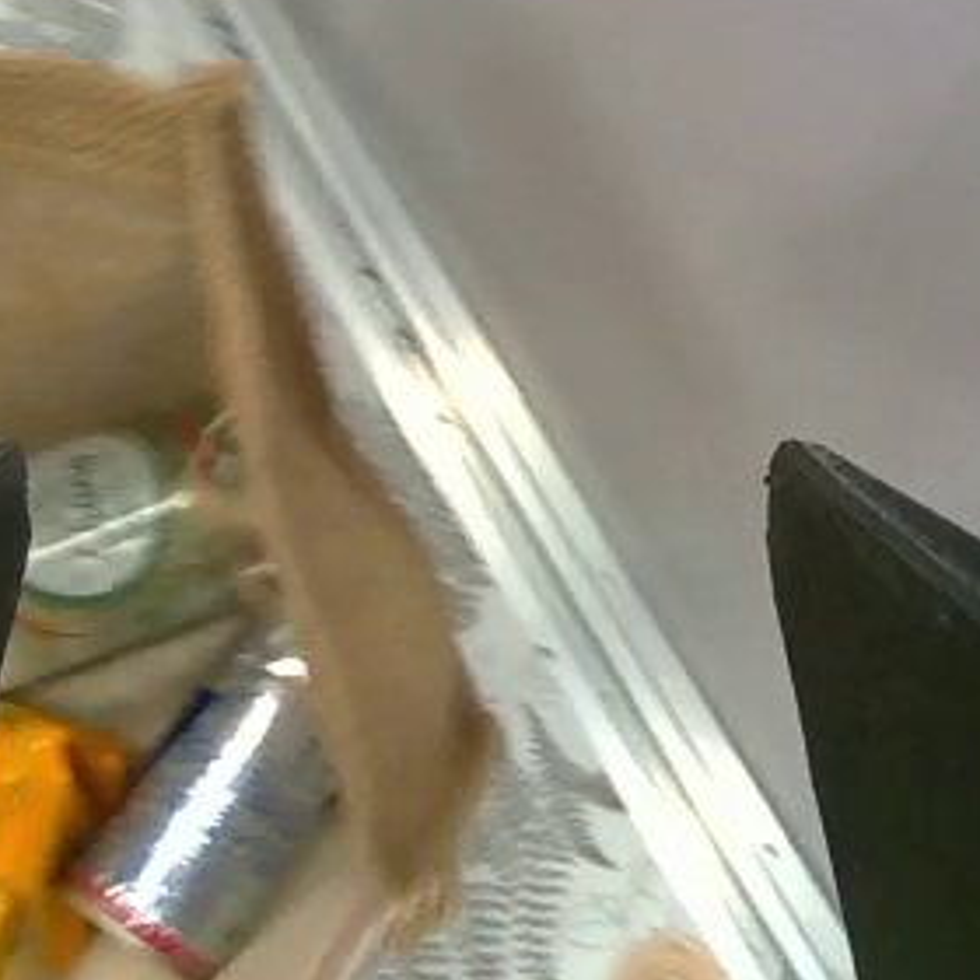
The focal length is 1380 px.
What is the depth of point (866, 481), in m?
0.131
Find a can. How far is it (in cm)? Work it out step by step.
Pixel: (201, 813)
Edge pixels: (157, 752), (302, 857)
Size in the image = √((302 - 157)² + (857 - 752)²) = 179 px
Actual size ≈ 5.3 cm
Distance = focal length × actual size / size in the image = 1380 × 5.3 / 179 = 40.9 cm
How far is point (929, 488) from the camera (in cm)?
30.0
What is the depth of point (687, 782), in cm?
47.8
